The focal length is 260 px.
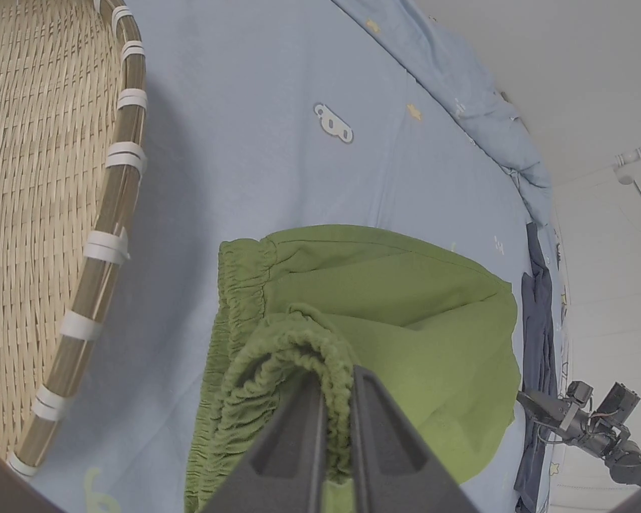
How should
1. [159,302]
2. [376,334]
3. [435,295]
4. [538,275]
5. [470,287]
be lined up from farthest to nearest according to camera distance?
[538,275] → [470,287] → [435,295] → [376,334] → [159,302]

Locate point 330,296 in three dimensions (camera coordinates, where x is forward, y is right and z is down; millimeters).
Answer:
(186, 7, 29)

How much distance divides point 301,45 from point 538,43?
4.826ft

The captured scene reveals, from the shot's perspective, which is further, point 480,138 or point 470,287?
point 480,138

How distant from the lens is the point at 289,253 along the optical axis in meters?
0.18

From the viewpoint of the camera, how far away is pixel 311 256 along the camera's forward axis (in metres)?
0.19

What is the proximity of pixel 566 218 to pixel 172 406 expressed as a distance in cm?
141.6

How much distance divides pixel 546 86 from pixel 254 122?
170.7 cm

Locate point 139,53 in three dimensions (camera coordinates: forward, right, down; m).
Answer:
(0.079, -0.080, -0.085)

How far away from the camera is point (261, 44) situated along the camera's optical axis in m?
0.21

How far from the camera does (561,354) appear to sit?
0.68 m

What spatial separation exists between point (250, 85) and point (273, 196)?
0.11 meters

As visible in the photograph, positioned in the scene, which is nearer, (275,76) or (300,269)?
(300,269)

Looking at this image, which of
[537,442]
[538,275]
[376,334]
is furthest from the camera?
[538,275]

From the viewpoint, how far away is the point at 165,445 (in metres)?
0.12

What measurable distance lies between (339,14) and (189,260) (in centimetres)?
42.9

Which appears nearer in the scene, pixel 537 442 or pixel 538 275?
pixel 537 442

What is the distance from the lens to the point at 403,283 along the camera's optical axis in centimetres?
22.7

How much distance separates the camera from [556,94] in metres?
0.95

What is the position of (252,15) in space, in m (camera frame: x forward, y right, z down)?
(0.213, -0.079, -0.262)

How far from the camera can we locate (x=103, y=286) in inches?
2.58

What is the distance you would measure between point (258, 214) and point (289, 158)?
5.9 centimetres

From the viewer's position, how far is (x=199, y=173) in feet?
0.53
